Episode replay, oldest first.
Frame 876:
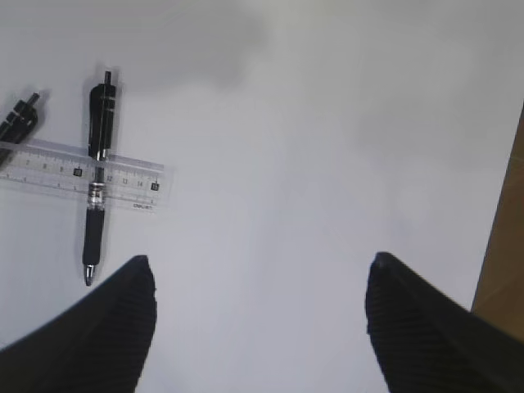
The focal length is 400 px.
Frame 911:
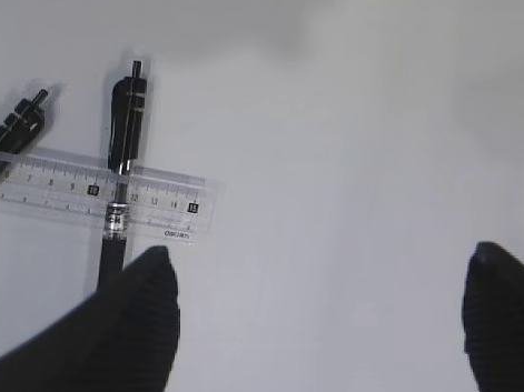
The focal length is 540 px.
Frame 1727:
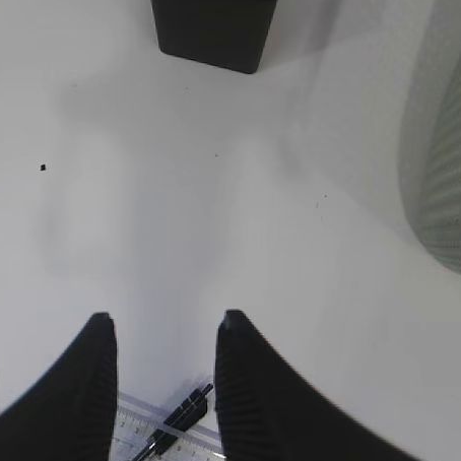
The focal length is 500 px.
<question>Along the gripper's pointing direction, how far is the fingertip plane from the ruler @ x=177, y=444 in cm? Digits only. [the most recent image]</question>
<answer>14.6</answer>
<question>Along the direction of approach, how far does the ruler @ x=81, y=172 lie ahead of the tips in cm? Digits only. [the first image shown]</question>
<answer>15.3</answer>
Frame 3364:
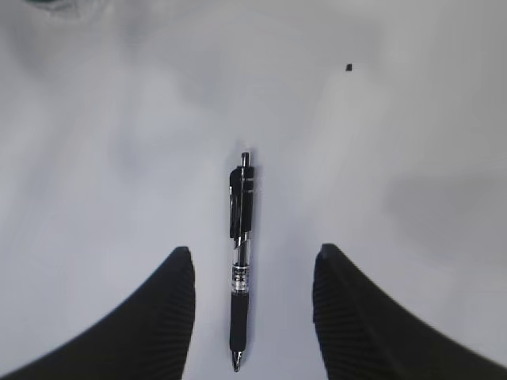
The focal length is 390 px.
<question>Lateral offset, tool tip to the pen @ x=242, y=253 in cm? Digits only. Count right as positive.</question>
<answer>-0.4</answer>
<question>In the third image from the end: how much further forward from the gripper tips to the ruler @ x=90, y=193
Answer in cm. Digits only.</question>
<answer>14.9</answer>
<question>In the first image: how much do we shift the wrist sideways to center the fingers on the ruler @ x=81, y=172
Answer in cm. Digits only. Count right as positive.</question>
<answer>-11.7</answer>
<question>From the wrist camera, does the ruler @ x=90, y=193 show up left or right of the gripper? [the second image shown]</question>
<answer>left</answer>
